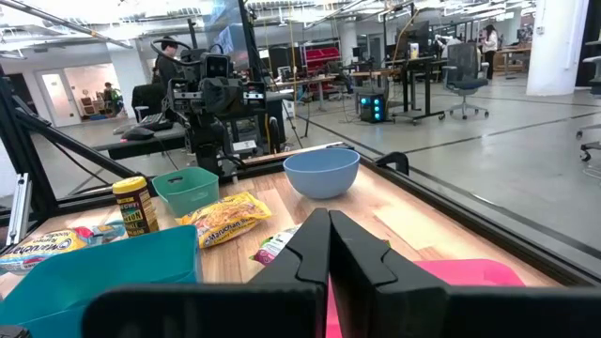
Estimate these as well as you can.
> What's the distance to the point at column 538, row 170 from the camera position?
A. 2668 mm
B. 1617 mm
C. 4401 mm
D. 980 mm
A
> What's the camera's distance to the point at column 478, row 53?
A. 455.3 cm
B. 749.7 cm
A
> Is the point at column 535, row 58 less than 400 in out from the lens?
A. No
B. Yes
B
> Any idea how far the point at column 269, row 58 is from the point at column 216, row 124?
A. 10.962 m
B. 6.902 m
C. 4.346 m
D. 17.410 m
C
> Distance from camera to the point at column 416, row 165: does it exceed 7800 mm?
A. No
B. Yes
A
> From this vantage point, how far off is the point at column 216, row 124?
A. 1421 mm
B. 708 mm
B
